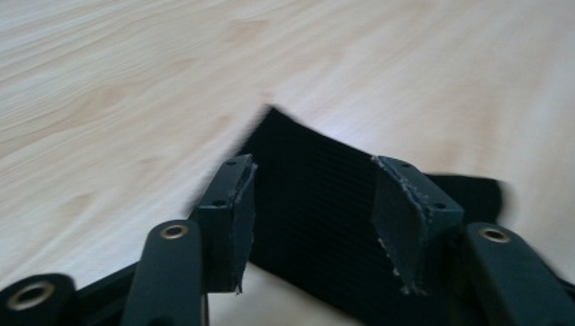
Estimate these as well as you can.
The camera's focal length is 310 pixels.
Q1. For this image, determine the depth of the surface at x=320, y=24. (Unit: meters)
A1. 0.243 m

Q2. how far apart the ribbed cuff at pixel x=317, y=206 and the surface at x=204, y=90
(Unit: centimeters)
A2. 10.7 cm

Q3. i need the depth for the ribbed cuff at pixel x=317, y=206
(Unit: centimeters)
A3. 15.5 cm

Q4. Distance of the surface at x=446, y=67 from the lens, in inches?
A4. 8.8 in

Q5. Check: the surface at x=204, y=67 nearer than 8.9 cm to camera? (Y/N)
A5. N

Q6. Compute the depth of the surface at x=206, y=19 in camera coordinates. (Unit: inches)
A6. 9.4 in

